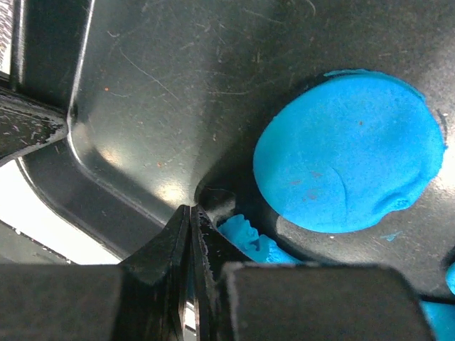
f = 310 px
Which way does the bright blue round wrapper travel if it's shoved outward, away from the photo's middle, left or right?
right
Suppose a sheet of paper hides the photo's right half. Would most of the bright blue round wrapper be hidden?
yes
